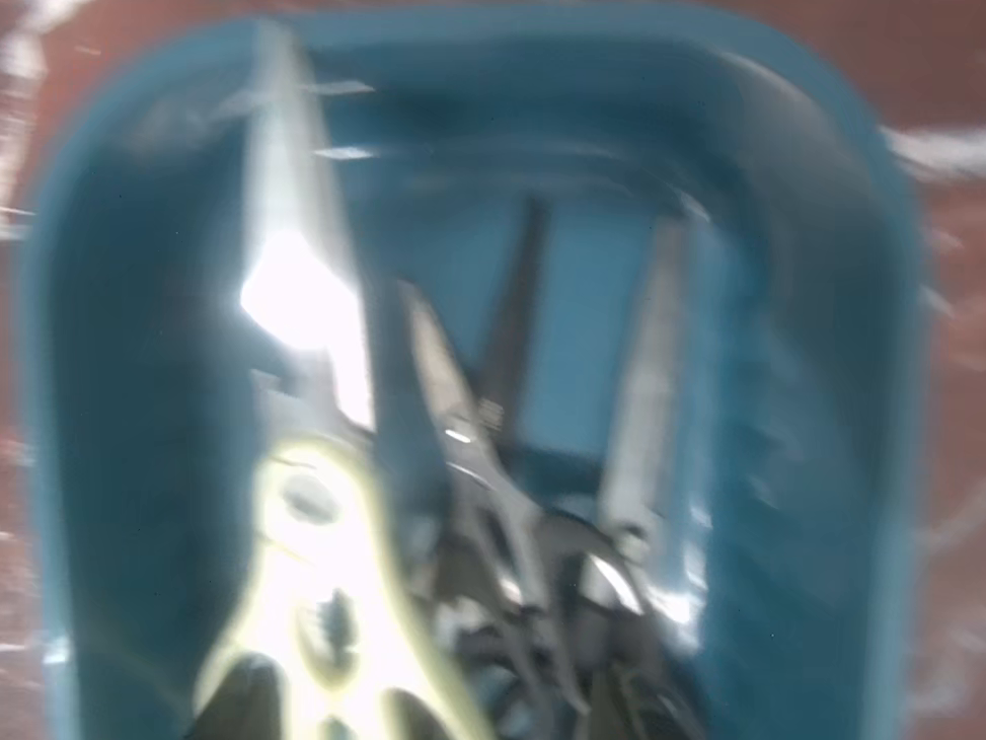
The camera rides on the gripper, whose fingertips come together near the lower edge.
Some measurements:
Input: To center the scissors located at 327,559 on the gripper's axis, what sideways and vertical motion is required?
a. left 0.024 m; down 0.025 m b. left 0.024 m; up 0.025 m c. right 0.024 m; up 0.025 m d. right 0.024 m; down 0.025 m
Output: a.
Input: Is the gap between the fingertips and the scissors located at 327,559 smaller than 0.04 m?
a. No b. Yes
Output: a.
